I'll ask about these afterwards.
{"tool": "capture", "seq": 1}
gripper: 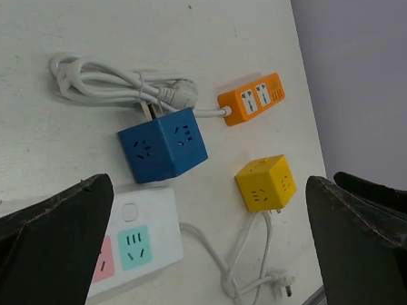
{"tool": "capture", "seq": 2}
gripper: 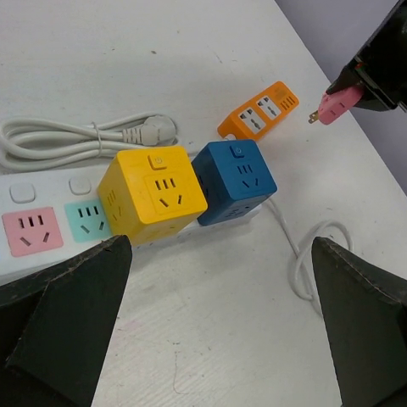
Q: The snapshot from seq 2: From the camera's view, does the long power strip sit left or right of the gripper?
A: left
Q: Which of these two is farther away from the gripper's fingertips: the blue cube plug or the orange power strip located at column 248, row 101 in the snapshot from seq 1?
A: orange power strip
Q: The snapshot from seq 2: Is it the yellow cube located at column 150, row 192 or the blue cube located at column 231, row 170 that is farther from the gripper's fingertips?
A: blue cube
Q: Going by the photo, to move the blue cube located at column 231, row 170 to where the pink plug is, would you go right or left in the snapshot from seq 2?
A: right
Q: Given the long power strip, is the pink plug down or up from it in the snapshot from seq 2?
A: up
